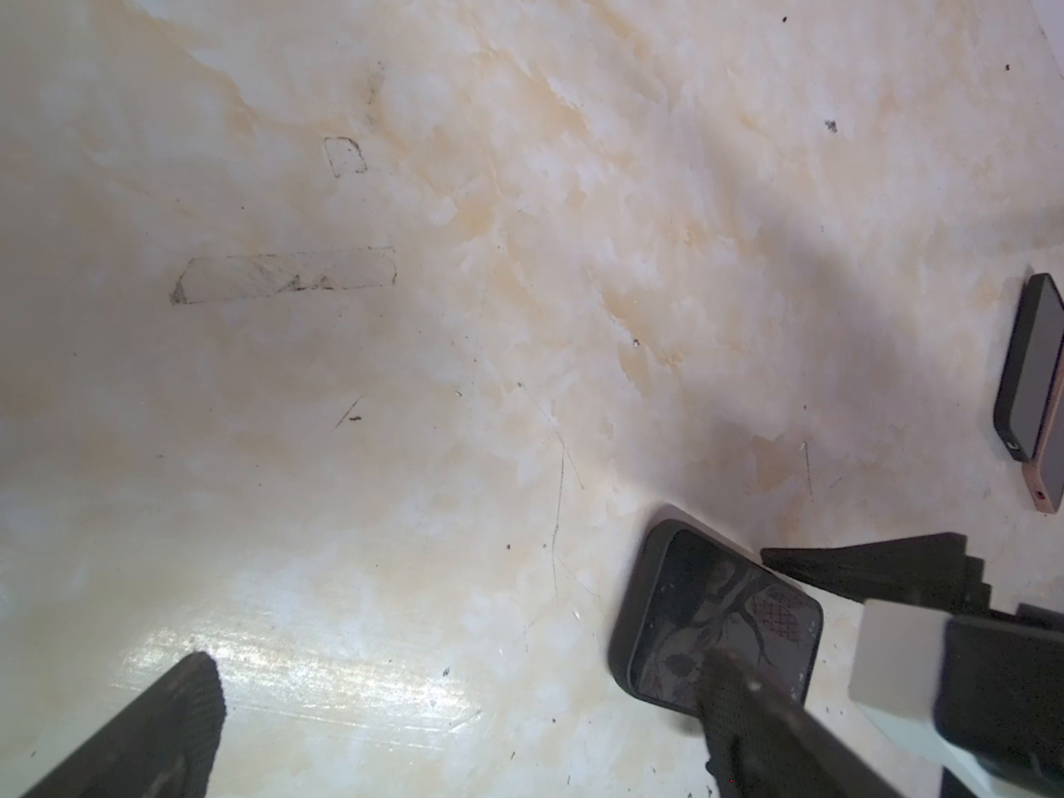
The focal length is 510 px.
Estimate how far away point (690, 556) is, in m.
0.24
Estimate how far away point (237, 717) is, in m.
0.15
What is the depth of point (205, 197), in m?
0.15
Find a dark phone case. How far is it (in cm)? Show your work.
Pixel: (1030, 363)
Opposite edges: (1010, 454), (1052, 278)
Apparent size = √((1052 − 1010)² + (454 − 278)²) = 181 px
Real size ≈ 15.9 cm
Distance = focal length × real size / apparent size = 510 × 15.9 / 181 = 44.8 cm
